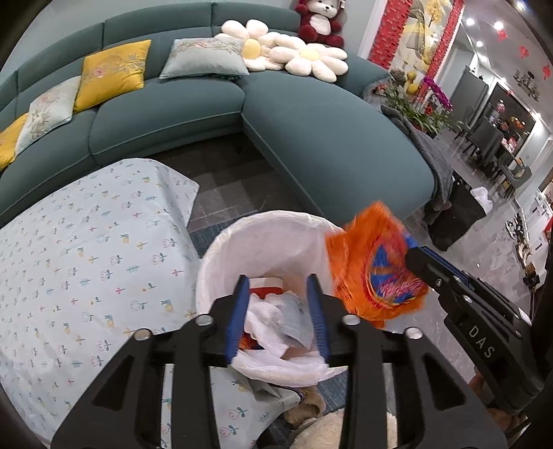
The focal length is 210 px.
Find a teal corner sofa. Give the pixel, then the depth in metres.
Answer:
[311,138], 0.611 metres

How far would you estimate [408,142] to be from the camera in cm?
73.6

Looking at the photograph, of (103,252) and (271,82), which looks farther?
(271,82)

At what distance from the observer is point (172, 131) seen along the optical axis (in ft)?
2.398

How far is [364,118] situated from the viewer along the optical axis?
758 millimetres

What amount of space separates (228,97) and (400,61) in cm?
177.8

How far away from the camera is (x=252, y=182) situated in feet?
3.342

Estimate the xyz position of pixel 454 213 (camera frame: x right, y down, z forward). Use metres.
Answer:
(0.975, -0.059, 0.872)

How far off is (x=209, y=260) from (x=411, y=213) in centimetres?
67.5

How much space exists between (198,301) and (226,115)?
2.692 ft

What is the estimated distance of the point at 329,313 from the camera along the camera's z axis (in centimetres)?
8.4

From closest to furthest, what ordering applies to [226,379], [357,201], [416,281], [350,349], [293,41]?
[350,349]
[416,281]
[226,379]
[357,201]
[293,41]

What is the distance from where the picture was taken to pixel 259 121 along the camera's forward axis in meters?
0.739

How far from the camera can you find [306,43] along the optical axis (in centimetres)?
115.0

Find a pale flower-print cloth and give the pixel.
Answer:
(86, 263)

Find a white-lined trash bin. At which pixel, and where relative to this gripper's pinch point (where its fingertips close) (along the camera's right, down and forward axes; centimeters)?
(263, 228), offset (-2.1, -2.9, 19.8)

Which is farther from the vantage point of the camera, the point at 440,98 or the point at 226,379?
the point at 440,98

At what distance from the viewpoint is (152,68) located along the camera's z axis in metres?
0.779

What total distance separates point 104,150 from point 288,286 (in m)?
0.817

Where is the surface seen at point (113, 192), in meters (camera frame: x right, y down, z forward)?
(-0.319, -0.062, 0.323)
